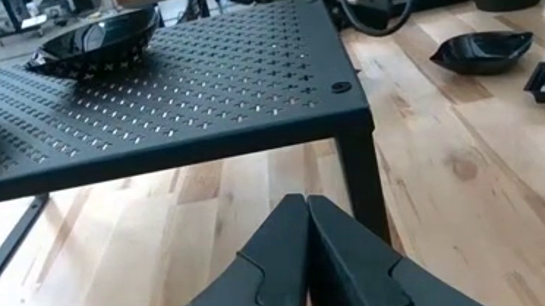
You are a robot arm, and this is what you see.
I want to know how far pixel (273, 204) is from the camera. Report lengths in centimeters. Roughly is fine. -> 39 cm.
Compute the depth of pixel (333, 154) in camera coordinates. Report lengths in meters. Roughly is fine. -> 0.43 m.
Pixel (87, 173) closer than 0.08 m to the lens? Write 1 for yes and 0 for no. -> 0
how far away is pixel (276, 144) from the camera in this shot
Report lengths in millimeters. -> 197 mm.
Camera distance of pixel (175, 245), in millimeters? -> 370 mm.
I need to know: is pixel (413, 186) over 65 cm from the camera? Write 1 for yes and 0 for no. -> 0
